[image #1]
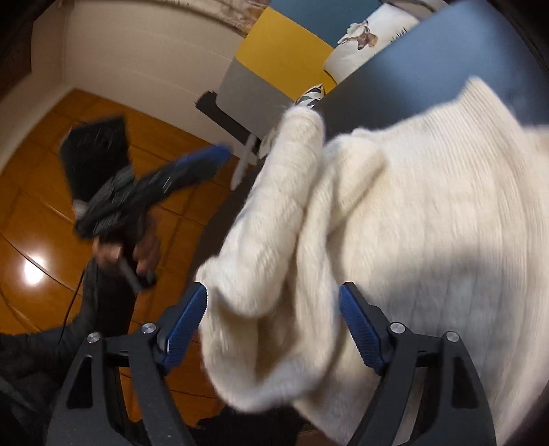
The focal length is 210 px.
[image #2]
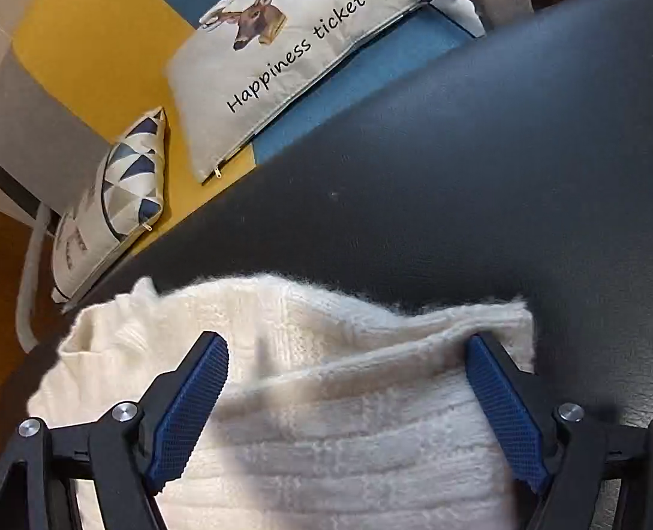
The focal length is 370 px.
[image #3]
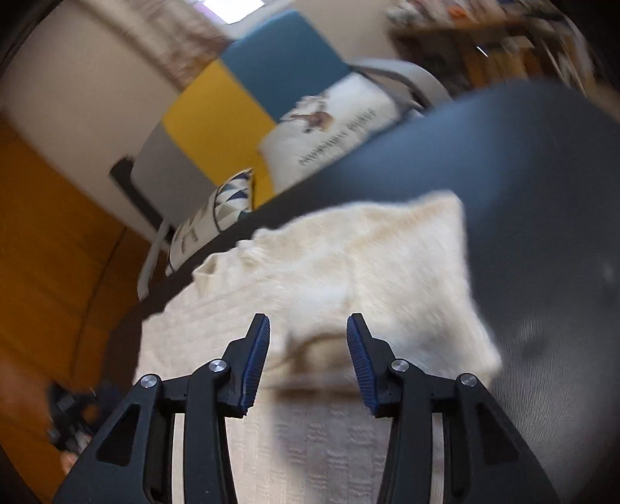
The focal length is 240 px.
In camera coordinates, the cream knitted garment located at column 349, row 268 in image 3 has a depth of 21 cm.
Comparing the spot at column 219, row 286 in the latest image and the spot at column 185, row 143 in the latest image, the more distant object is the spot at column 185, row 143 in the latest image.
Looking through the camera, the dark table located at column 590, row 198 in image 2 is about 12 cm away.
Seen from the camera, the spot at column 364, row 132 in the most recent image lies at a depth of 65 cm.
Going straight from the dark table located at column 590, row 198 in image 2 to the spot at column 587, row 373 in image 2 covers 7 cm.
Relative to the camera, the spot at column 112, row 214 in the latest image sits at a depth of 141 cm.
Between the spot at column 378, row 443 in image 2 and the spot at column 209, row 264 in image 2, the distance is 17 cm.
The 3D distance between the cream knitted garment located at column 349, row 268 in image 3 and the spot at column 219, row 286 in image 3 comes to 20 cm.
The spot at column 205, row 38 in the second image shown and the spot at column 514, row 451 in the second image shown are 76 cm apart.
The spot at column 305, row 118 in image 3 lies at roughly 73 cm from the camera.
